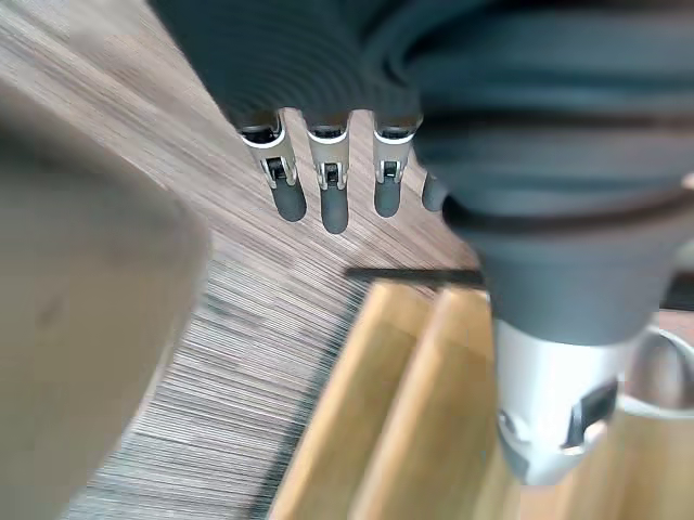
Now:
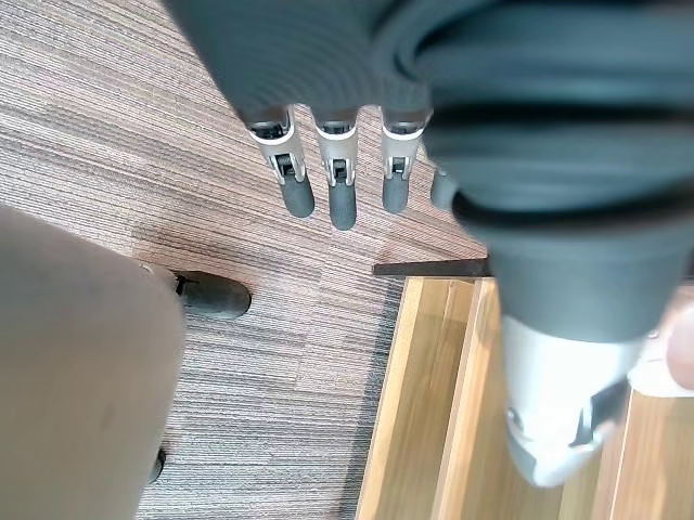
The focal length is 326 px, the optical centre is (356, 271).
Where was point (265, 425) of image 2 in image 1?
[197, 401]
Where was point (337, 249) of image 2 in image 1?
[315, 243]
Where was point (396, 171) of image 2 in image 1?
moved
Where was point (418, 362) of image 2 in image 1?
[366, 364]
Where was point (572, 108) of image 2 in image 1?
on the gripper
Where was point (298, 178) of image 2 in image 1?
moved
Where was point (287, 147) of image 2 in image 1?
moved
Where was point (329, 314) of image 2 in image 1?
[290, 303]
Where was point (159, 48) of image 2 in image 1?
hidden
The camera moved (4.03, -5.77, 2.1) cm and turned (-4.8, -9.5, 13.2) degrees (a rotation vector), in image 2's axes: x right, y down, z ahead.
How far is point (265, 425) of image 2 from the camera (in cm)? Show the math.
Match in image 1: (197, 401)
Lens distortion: small
Without the rotation = (197, 401) rotated by (4.8, 9.5, -13.2) degrees = (290, 388)
Shift in y = 388 − 425 = -37 px
Pixels from centre = 388 − 271 = 117 px
Depth = (focal length × move down − pixels from centre × move ahead) / shift = (326 × (-5.77) − 117 × 2.1) / (-37) = (-1881.02 − 245.7) / (-37) = -2126.72 / (-37) = 57.5 cm
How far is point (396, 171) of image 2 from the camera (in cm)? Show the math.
Match in image 1: it moved, so can't triangulate
Depth by eye ≈ 17.2 cm
